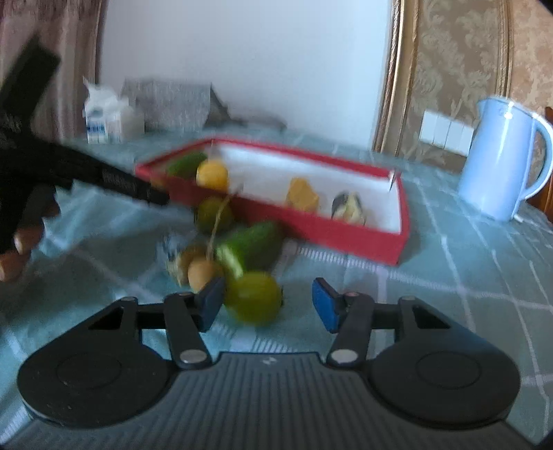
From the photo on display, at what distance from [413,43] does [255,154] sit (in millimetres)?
561

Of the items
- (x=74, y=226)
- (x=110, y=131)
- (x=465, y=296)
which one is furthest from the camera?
(x=110, y=131)

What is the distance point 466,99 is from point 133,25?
128.5 cm

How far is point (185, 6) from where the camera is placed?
2.263ft

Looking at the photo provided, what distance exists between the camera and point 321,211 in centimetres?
29.8

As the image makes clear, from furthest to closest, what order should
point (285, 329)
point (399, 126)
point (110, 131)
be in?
point (399, 126) → point (110, 131) → point (285, 329)

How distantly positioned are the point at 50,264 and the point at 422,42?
0.877 m

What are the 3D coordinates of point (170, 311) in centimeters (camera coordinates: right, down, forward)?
(-3.3, 3.1, 7.9)

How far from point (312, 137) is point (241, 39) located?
45.2 cm

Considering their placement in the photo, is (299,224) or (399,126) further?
(399,126)

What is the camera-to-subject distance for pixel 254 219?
0.812 ft

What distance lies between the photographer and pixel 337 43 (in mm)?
644

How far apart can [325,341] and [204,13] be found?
1026 millimetres

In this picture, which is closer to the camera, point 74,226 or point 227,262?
point 227,262

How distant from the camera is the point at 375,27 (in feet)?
1.895

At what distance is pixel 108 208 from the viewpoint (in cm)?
26.4

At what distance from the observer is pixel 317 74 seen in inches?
27.92

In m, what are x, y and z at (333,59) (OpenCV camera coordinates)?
(0.203, -0.497, 0.672)

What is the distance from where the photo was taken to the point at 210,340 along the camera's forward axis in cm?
14.5

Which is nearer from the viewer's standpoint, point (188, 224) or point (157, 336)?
point (157, 336)

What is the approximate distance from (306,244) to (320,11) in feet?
2.550

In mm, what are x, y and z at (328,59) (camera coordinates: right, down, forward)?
(186, -500, 676)

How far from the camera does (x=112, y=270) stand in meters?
0.184
